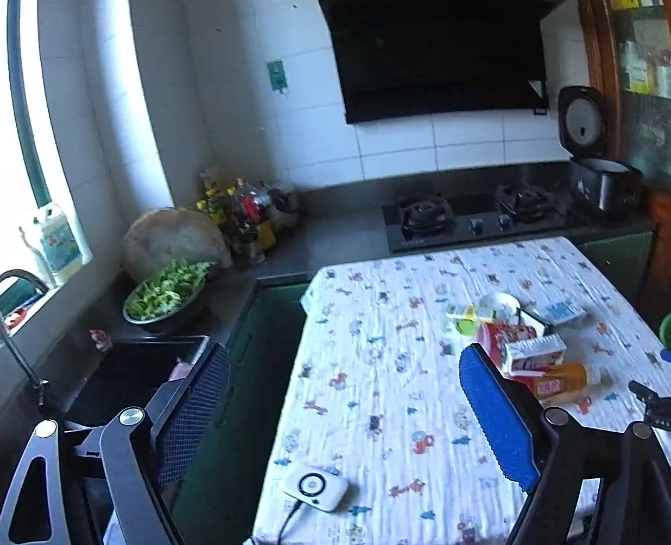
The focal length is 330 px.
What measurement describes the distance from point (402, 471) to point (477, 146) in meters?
1.31

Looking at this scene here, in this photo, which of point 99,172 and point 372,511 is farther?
point 99,172

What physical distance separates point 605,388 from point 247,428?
2.804 feet

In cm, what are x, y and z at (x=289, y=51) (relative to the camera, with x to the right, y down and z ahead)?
(-19.2, -87.4, 111.4)

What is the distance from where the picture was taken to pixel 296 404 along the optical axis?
1.932ft

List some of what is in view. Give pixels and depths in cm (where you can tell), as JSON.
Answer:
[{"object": "cable", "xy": [295, 509]}, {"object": "sink", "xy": [137, 373], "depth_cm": 79.0}]

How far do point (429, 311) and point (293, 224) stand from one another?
78.4cm

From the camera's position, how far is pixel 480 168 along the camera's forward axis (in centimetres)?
131.9

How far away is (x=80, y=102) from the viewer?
0.79 meters

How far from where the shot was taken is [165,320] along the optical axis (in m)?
0.81

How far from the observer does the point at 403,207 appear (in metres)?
1.23

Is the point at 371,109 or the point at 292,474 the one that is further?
the point at 371,109

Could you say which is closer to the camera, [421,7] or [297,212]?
[421,7]

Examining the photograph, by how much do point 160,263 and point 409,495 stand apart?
969 mm

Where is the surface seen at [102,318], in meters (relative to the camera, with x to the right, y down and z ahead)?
(-0.787, 0.163, 0.927)

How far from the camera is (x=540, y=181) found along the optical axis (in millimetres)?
1303

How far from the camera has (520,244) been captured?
894 mm

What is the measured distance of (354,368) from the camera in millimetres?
644
